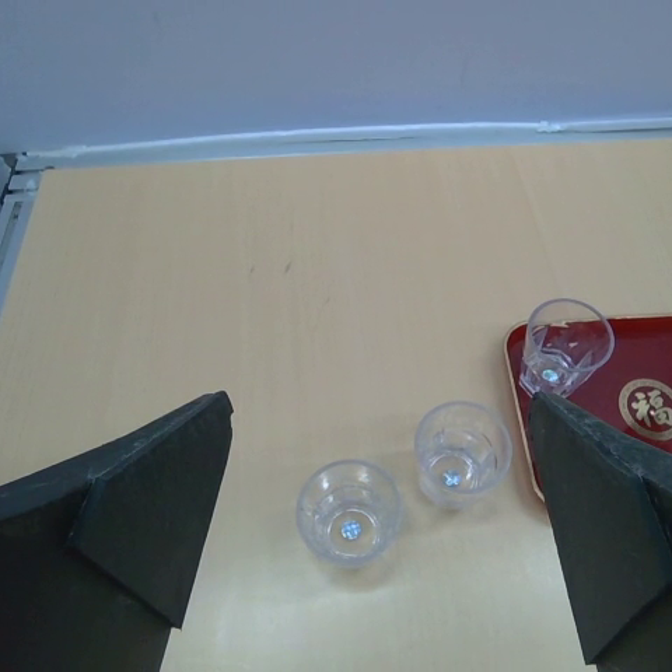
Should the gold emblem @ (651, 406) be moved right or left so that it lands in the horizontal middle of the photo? Left.
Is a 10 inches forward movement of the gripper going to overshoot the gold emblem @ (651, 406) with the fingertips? Yes.
